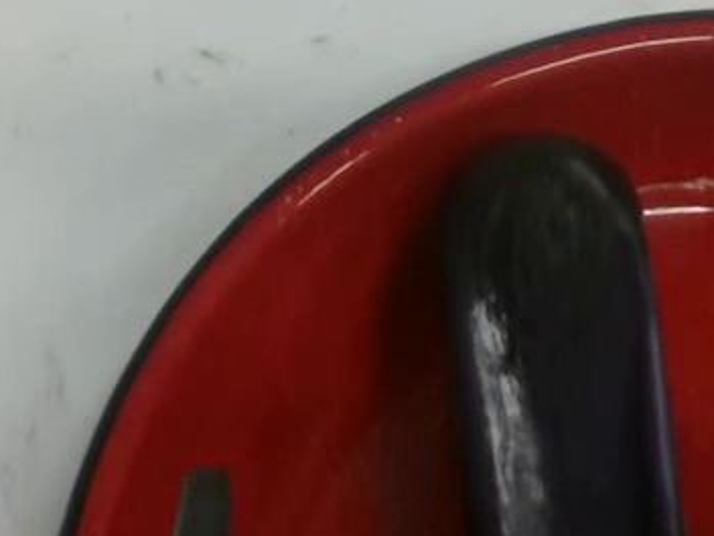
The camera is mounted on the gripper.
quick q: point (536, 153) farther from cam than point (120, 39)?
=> no
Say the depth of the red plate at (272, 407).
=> ~9.2 inches
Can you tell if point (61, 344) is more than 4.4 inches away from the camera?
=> yes
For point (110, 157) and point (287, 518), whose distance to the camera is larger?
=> point (110, 157)
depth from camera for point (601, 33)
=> ~9.4 inches
